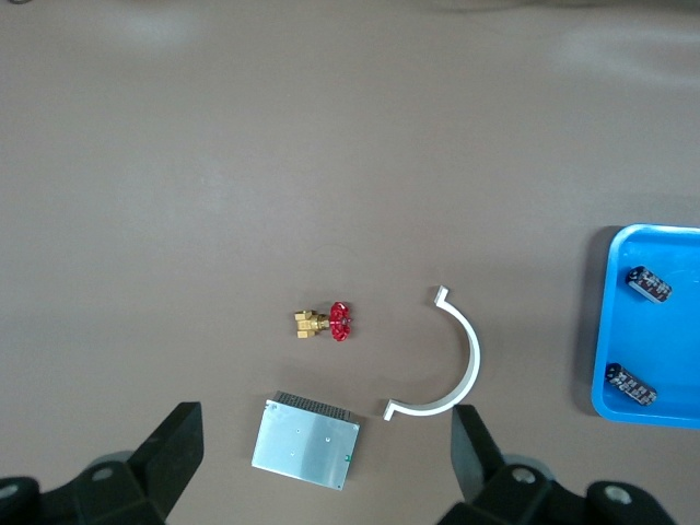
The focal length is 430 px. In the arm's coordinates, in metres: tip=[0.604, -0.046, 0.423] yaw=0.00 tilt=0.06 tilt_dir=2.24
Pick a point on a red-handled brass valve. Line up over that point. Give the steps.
Red-handled brass valve: pixel (312, 322)
Where the gripper would land: (359, 299)
Error right in the image ≈ -0.063 m
Error up in the image ≈ -0.027 m
Image right, in the arm's axes = (cos(yaw), sin(yaw)) = (cos(0.00), sin(0.00)) = (1.000, 0.000)
Image up, in the arm's axes = (-sin(yaw), cos(yaw)) = (0.000, 1.000)
Move = error right · image right + error up · image up = -0.063 · (1.000, 0.000) + (-0.027) · (0.000, 1.000) = (-0.063, -0.027) m
Target = tip + move = (0.604, -0.046) + (-0.063, -0.027) = (0.541, -0.073) m
Length of the move = √((-0.063)² + (-0.027)²) = 0.069 m
Lined up already (within 0.02 m)? 0.069 ≥ 0.02, so no
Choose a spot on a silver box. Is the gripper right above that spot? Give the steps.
Silver box: pixel (307, 438)
Where the gripper would land: (359, 299)
Error right in the image ≈ -0.072 m
Error up in the image ≈ -0.182 m
Image right, in the arm's axes = (cos(yaw), sin(yaw)) = (cos(0.00), sin(0.00)) = (1.000, 0.000)
Image up, in the arm's axes = (-sin(yaw), cos(yaw)) = (0.000, 1.000)
Move = error right · image right + error up · image up = -0.072 · (1.000, 0.000) + (-0.182) · (0.000, 1.000) = (-0.072, -0.182) m
Target = tip + move = (0.604, -0.046) + (-0.072, -0.182) = (0.532, -0.228) m
Length of the move = √((-0.072)² + (-0.182)²) = 0.196 m
Lined up (within 0.02 m)? 0.196 ≥ 0.02, so no
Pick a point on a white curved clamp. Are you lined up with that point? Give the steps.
White curved clamp: pixel (455, 396)
Where the gripper would land: (359, 299)
Error right in the image ≈ 0.128 m
Error up in the image ≈ -0.131 m
Image right, in the arm's axes = (cos(yaw), sin(yaw)) = (cos(0.00), sin(0.00)) = (1.000, 0.000)
Image up, in the arm's axes = (-sin(yaw), cos(yaw)) = (0.000, 1.000)
Move = error right · image right + error up · image up = 0.128 · (1.000, 0.000) + (-0.131) · (0.000, 1.000) = (0.128, -0.131) m
Target = tip + move = (0.604, -0.046) + (0.128, -0.131) = (0.732, -0.177) m
Length of the move = √(0.128² + (-0.131)²) = 0.183 m
Lined up (within 0.02 m)? 0.183 ≥ 0.02, so no
